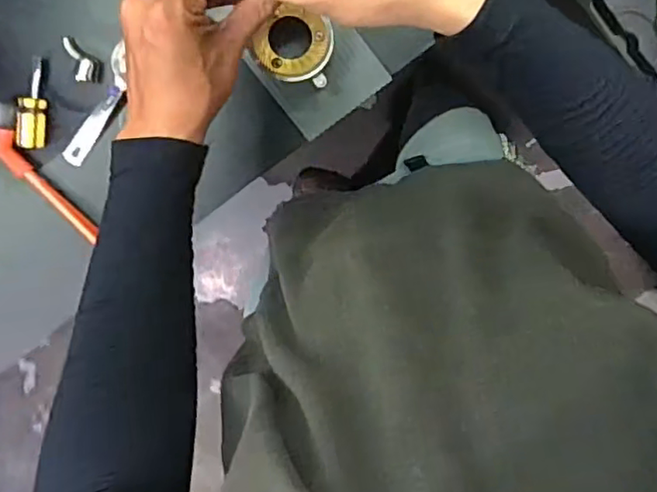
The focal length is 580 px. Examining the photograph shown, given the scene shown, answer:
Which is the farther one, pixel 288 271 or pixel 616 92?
pixel 288 271

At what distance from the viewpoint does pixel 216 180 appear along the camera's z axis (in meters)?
0.583

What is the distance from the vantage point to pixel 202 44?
38.4cm

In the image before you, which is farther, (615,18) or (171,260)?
(615,18)

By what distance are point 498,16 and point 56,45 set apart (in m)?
0.451

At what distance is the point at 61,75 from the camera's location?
0.556 m

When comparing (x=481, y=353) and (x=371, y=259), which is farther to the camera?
(x=371, y=259)

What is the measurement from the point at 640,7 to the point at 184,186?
1.455ft

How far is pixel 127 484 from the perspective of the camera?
1.317 ft

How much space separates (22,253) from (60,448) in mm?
276

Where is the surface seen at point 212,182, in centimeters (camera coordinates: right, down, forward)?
(-10.8, -6.6, 58.3)

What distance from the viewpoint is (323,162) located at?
156.1 centimetres

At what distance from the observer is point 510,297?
295mm

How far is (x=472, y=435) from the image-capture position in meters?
0.225

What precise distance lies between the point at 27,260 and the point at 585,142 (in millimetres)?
528

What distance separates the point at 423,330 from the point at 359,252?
0.382 feet

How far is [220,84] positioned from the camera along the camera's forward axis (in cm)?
40.5

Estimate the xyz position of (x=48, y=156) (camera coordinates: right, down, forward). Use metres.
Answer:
(-0.251, -0.088, 0.572)

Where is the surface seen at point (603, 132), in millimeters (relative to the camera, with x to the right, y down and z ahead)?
(143, -58, 279)

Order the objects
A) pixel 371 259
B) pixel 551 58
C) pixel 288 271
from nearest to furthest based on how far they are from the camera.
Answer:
pixel 551 58, pixel 371 259, pixel 288 271

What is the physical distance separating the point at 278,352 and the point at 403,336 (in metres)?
0.103

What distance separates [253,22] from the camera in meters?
0.404

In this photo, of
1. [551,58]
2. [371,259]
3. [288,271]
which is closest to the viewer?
[551,58]
